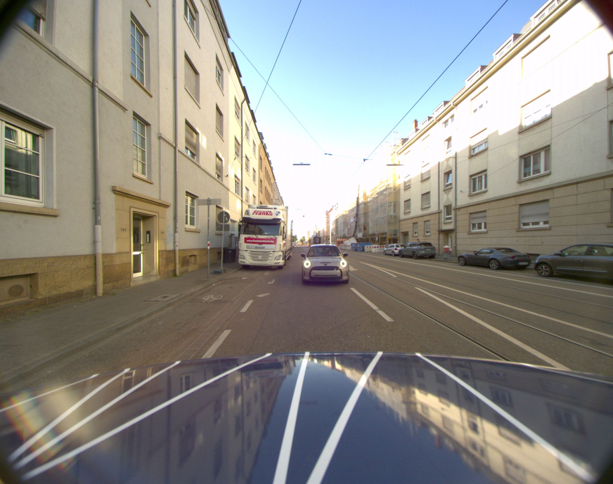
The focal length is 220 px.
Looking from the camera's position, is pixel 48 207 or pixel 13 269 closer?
pixel 13 269

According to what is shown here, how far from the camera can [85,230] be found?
210 inches

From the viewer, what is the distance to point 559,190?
39.9ft

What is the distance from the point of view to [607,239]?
10.3m

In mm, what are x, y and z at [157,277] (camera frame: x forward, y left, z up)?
(8027, 5607, -1217)

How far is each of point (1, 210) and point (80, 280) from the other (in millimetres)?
1908

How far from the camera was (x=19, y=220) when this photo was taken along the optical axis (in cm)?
403

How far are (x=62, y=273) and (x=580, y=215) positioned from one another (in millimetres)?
20840

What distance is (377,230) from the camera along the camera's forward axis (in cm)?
3529

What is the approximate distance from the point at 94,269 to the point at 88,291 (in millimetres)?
558

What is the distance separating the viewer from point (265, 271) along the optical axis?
12.3 m

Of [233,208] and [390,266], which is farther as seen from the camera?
[233,208]

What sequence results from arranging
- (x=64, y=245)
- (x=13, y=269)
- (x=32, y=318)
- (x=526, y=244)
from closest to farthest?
(x=13, y=269) < (x=32, y=318) < (x=64, y=245) < (x=526, y=244)

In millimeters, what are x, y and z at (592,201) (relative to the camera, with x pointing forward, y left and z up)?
(10794, -14265, 2166)

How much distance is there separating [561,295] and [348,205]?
163 feet

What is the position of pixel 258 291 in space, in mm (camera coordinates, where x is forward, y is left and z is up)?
(7450, 1693, -1630)

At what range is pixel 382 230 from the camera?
109ft

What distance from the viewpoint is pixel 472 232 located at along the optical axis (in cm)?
1829

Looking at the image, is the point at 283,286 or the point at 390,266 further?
the point at 390,266

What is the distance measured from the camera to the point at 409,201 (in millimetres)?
28951

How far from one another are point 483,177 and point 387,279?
1526cm

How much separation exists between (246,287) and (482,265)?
44.8 ft

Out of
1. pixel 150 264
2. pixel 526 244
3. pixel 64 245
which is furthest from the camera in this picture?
pixel 526 244
